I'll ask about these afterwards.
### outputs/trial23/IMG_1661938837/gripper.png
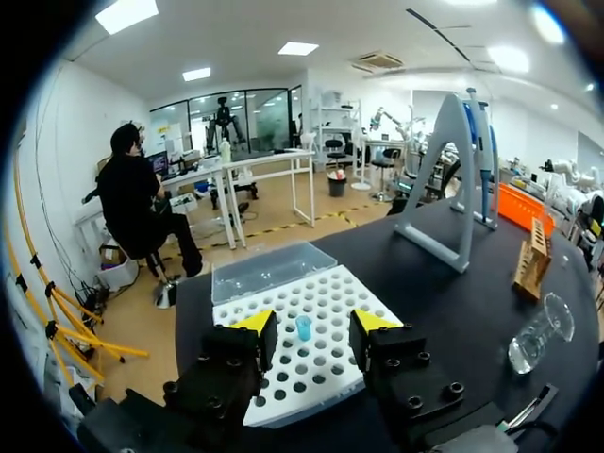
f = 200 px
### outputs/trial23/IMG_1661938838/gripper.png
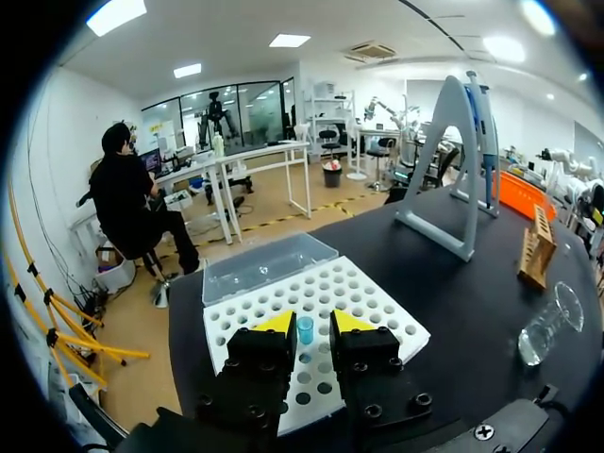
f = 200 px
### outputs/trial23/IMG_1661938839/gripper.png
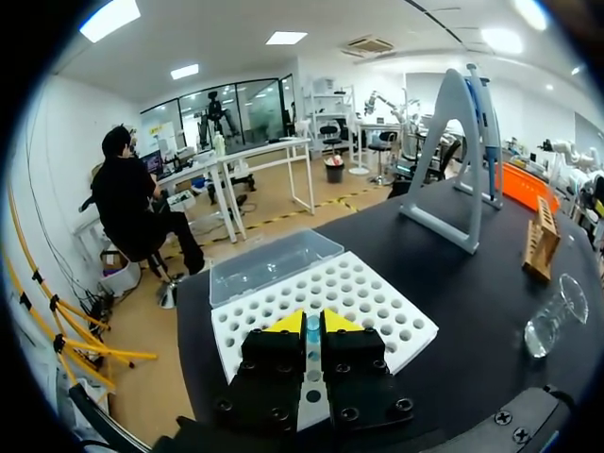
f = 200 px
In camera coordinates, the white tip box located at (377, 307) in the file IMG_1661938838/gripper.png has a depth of 0.13 meters.
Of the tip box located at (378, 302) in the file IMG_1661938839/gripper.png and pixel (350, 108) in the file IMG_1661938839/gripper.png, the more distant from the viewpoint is pixel (350, 108) in the file IMG_1661938839/gripper.png.
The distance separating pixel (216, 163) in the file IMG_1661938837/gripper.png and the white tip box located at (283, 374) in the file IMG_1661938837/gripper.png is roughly 1.55 meters.
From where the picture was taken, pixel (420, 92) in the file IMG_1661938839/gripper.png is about 4.13 meters away.
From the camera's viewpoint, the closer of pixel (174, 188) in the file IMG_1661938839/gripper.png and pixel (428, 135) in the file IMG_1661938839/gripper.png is pixel (428, 135) in the file IMG_1661938839/gripper.png.
